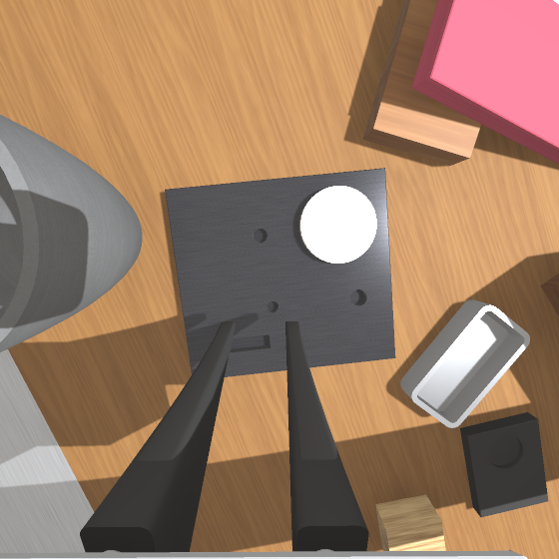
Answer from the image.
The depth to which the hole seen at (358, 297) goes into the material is 0.6 cm.
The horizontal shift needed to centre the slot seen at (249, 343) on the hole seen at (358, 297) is 7.2 cm.
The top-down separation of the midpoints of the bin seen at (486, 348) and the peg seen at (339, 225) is 11.9 cm.
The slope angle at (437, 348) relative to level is 90°.
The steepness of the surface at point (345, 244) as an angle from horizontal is 0°.
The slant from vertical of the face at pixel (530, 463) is 90°.
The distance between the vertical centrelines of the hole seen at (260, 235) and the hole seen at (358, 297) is 7.0 cm.
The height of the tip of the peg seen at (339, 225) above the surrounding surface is 0.6 cm.
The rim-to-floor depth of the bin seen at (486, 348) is 1.3 cm.
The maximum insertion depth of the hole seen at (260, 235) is 0.4 cm.
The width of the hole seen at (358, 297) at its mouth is 1.0 cm.
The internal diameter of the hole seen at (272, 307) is 0.7 cm.
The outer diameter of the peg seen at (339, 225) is 4.4 cm.
